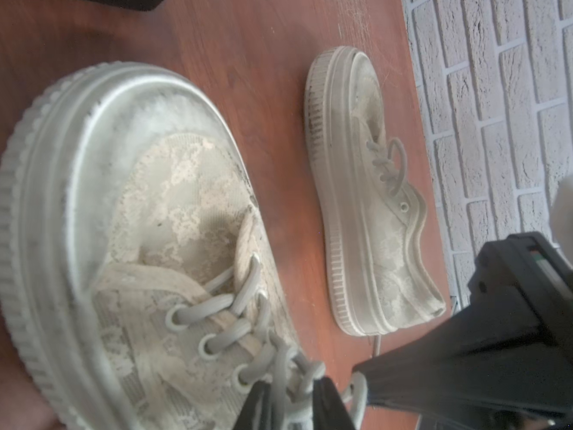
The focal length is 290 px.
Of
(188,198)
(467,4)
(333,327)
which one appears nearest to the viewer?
(188,198)

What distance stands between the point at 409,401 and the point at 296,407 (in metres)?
0.058

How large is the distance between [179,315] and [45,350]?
0.129 feet

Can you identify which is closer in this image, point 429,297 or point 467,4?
point 429,297

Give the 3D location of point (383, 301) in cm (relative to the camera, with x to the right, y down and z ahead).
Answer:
(8.1, 6.8, 23.6)

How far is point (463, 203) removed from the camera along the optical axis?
0.639 meters

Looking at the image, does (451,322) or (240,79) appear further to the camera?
(240,79)

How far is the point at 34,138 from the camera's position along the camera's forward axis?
91 millimetres

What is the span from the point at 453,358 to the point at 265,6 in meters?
0.262

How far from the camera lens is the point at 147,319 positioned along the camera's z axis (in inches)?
3.75

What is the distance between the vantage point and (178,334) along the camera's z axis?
101mm

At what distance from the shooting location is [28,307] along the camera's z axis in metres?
0.089

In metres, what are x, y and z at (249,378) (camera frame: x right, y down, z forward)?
(-0.013, 0.056, 0.104)

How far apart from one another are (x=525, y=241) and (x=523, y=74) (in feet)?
1.906

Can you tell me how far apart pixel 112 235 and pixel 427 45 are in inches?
28.59

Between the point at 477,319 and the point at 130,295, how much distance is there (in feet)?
0.453

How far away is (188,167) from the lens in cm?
11.3

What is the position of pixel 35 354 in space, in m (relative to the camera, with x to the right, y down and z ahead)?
(-0.080, 0.042, 0.094)

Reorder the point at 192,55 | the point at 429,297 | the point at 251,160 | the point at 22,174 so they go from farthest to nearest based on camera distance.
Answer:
the point at 429,297, the point at 251,160, the point at 192,55, the point at 22,174

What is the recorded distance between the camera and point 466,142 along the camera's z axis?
2.012 ft

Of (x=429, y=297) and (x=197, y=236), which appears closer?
(x=197, y=236)

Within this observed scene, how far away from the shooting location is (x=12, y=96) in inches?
4.47

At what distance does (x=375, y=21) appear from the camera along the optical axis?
18.00 inches
